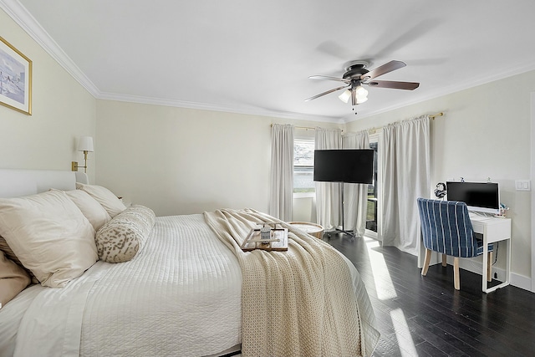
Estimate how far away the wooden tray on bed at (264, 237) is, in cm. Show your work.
Edges: (242, 243), (288, 243)
True span ≈ 34.7 cm
Apparent span = 288 - 242 = 46 px
Focal length ≈ 230 px
Depth = focal length · true span / apparent span = 230 · 34.7 / 46 = 173.5 cm
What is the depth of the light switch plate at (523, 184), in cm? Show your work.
Edges: (515, 185), (530, 185)
True span ≈ 17.4 cm
Apparent span = 530 - 515 = 15 px
Depth = focal length · true span / apparent span = 230 · 17.4 / 15 = 266.8 cm
